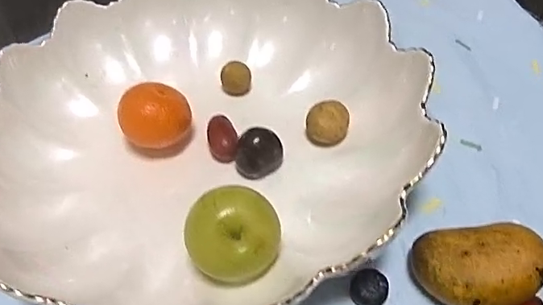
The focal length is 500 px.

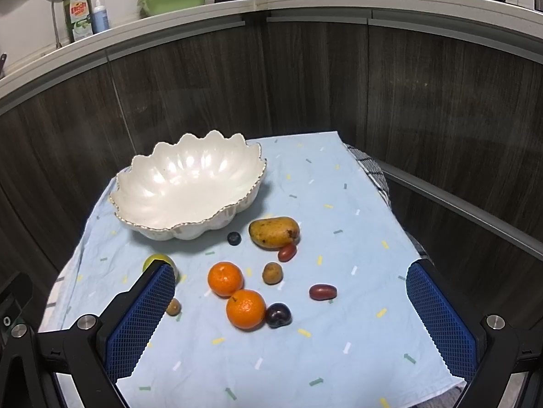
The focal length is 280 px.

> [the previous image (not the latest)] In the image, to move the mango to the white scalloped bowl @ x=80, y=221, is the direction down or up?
up
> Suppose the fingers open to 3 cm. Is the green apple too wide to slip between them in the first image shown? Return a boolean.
true
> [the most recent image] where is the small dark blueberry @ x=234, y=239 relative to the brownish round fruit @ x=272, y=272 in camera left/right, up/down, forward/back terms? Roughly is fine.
left: 6 cm; up: 3 cm; forward: 7 cm
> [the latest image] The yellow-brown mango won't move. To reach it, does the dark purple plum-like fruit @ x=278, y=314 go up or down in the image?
up
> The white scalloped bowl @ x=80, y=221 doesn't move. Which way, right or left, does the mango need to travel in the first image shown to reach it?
left
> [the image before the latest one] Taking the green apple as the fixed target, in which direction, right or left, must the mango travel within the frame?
left
